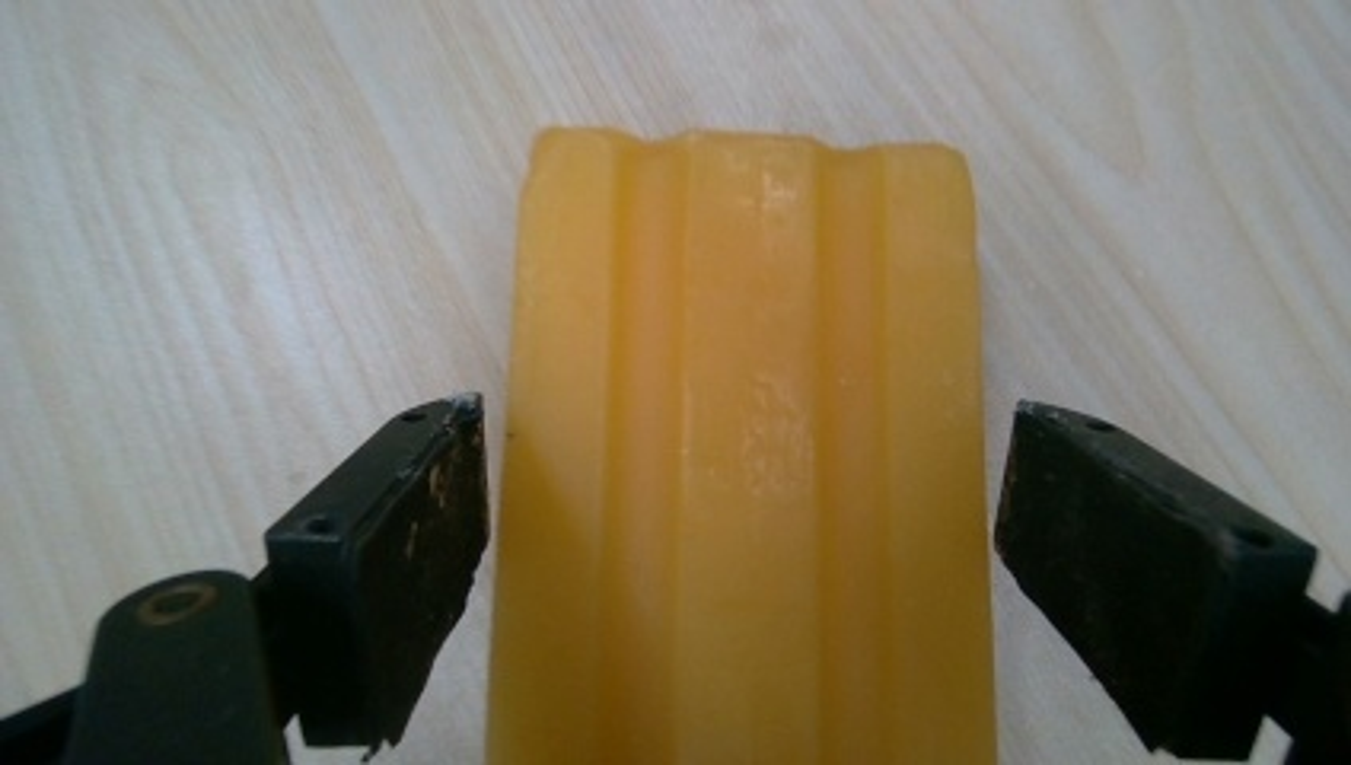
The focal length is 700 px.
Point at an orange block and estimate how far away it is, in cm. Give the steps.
Position in the image: (740, 463)
Edge pixels: (505, 446), (982, 446)
Size in pixels = 982 − 505 = 477 px
True size ≈ 6.7 cm
Depth = focal length × true size ÷ size in pixels = 700 × 6.7 ÷ 477 = 9.8 cm
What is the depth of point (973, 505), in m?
0.09
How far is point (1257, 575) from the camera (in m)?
0.06
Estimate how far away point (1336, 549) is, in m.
0.14
